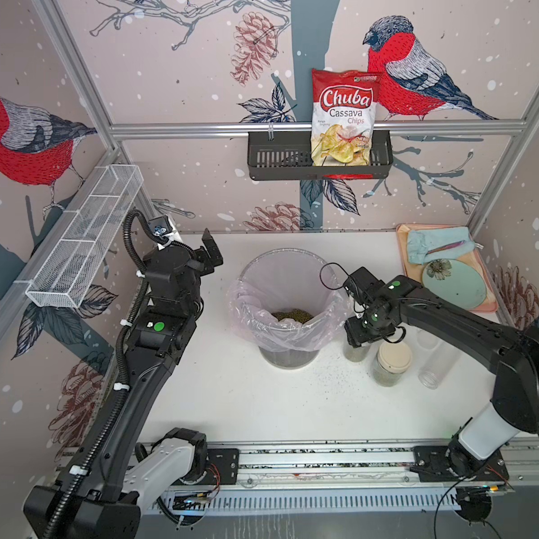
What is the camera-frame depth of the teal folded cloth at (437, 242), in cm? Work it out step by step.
True span ≈ 24.7 cm
Edges: (406, 249), (468, 234)
Span in the image = √((468 − 406)² + (249 − 234)²) = 64 px
Focal length ≈ 330 px
Distance from the camera = focal length × true span ÷ span in the image = 330 × 24.7 ÷ 64 = 127.4 cm
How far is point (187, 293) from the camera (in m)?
0.533
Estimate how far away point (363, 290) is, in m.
0.691
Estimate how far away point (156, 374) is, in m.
0.462
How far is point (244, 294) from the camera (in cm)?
73.3
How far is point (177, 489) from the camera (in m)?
0.723
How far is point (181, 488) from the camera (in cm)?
72.2
